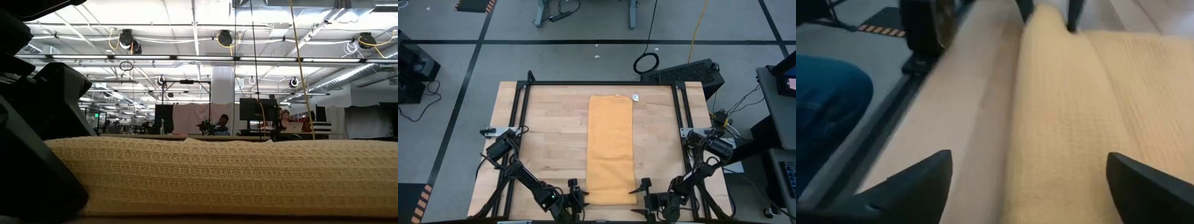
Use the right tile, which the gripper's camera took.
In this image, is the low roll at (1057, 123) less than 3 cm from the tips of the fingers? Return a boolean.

False

